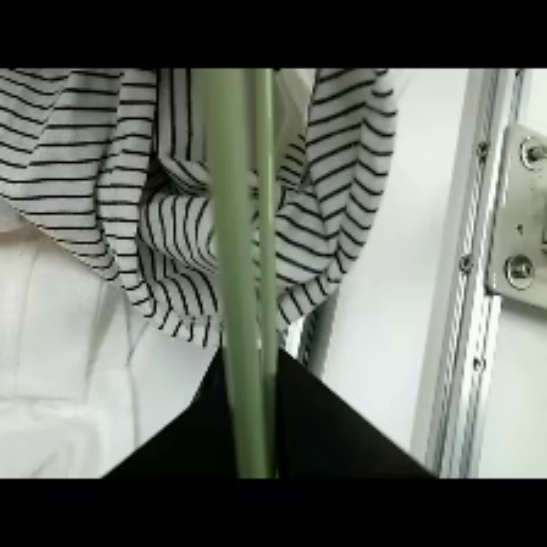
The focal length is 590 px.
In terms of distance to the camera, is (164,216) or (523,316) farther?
(523,316)

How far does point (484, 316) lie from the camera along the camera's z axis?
311 mm

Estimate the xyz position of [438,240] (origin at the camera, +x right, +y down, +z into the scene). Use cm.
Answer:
(10.1, -2.4, 32.5)

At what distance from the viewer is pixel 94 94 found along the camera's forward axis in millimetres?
207

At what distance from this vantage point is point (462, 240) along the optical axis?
0.325m

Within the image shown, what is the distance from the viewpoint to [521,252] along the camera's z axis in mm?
317

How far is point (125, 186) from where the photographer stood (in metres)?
0.206

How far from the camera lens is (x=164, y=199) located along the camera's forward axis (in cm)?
21.4

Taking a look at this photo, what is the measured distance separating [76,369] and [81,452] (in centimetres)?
3.3

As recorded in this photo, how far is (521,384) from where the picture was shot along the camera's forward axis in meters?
0.338

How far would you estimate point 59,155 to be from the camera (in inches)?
8.00

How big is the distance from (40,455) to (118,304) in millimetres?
66

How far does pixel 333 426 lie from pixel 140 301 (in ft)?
0.527

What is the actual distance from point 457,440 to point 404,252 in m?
0.102

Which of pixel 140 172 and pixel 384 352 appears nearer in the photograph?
pixel 140 172

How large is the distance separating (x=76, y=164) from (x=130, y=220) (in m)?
0.027

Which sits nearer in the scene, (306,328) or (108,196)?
(108,196)

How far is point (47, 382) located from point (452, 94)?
0.268 metres

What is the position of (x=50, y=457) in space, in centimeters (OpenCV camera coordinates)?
(-7.9, 6.8, 22.6)

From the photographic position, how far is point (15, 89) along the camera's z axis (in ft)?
0.674

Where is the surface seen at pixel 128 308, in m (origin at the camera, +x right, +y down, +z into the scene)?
(-0.054, 0.011, 0.249)
